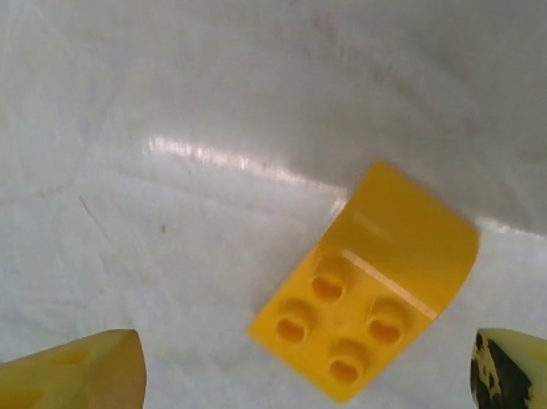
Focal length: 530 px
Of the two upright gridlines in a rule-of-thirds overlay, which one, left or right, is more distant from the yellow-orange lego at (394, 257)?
left
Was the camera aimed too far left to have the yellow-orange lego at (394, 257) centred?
yes
